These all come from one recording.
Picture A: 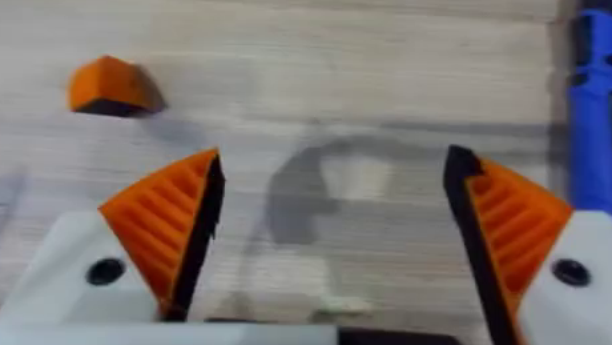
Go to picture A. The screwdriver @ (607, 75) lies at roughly 32 centimetres from the camera.
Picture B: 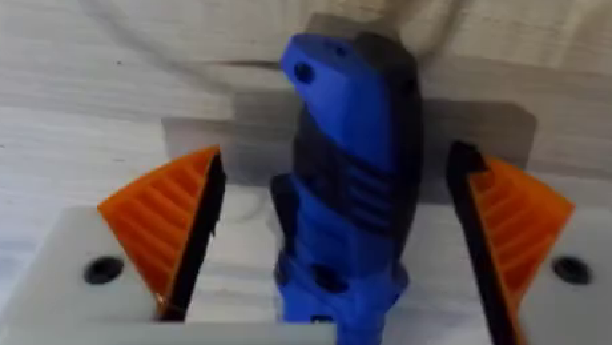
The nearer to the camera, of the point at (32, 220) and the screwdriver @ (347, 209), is the screwdriver @ (347, 209).
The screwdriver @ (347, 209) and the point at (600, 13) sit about 11 centimetres from each other.
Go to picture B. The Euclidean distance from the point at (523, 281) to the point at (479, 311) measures 15 centimetres.
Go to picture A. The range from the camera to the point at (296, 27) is 37 centimetres.
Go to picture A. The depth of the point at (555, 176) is 36 centimetres.
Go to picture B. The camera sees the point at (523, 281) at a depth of 11 centimetres.
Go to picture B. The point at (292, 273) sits 21 centimetres from the camera.
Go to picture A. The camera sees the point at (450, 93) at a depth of 37 centimetres.
